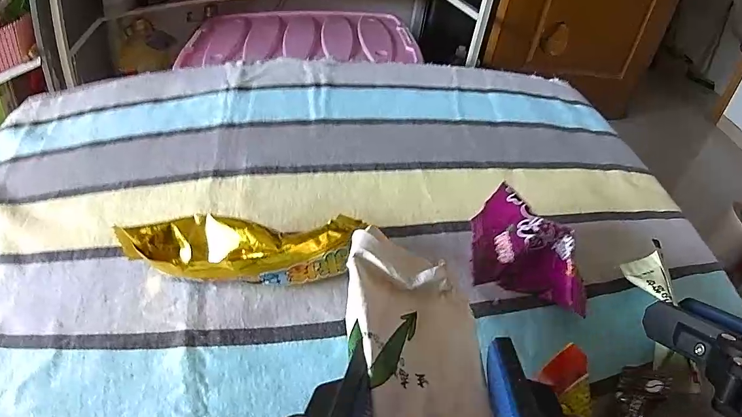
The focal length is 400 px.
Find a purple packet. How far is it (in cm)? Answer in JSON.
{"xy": [526, 254], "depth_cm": 16.4}
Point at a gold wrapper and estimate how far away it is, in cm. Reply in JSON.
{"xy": [228, 248], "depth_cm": 14.8}
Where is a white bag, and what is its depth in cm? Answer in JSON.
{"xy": [421, 372], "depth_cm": 10.8}
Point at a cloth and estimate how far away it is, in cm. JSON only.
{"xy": [241, 163], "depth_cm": 21.3}
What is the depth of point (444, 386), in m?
0.107
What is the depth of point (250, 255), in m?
0.149
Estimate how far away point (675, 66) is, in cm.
245.4
